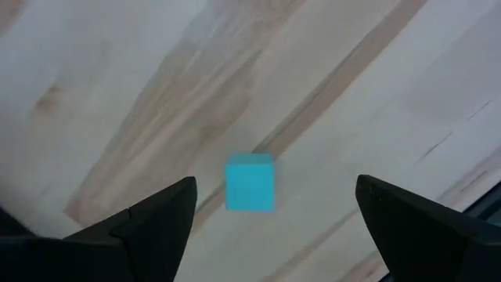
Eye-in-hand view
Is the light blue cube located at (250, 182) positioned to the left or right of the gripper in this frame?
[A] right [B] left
[B] left
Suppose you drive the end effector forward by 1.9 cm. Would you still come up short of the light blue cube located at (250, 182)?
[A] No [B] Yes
[B] Yes
